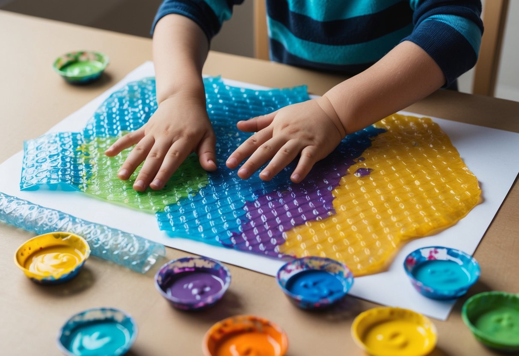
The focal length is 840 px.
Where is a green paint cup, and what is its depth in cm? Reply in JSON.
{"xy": [81, 66], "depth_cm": 110.5}
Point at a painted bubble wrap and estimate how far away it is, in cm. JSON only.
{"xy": [275, 211], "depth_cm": 81.3}
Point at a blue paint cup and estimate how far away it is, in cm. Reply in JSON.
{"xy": [441, 272], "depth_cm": 72.5}
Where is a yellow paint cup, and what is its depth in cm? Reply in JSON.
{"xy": [52, 256], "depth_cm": 75.4}
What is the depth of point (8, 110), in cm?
100.4
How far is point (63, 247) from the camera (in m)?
0.764
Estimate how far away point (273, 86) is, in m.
1.057
